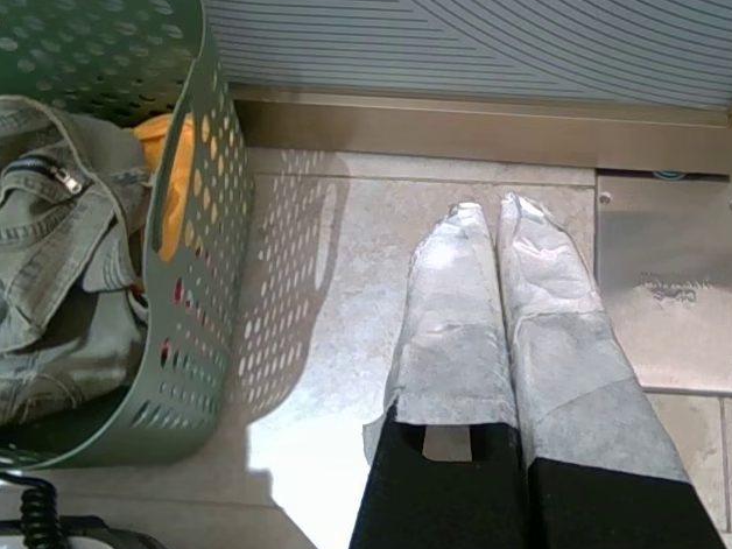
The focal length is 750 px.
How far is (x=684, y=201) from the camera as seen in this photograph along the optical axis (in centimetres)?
81.4

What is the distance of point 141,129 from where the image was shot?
2.272 feet

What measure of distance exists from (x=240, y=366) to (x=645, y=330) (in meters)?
0.438

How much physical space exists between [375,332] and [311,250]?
0.388ft

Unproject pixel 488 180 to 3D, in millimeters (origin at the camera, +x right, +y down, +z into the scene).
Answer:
(144, -108, 844)

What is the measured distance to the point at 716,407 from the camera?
768mm

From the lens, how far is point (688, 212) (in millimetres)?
811

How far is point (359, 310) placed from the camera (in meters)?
0.809

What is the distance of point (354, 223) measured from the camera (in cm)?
83.5

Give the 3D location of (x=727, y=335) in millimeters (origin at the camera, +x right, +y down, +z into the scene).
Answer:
(398, 67, 781)

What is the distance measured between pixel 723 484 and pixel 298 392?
1.500 ft

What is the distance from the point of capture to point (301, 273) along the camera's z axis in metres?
0.828

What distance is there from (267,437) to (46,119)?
1.212 feet

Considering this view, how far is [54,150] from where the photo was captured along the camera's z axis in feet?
2.123

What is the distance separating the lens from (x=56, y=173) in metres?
0.644

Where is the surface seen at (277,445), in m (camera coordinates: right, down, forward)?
(-0.087, 0.176, 0.780)

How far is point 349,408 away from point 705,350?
1.282 feet

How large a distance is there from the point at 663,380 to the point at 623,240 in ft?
0.526
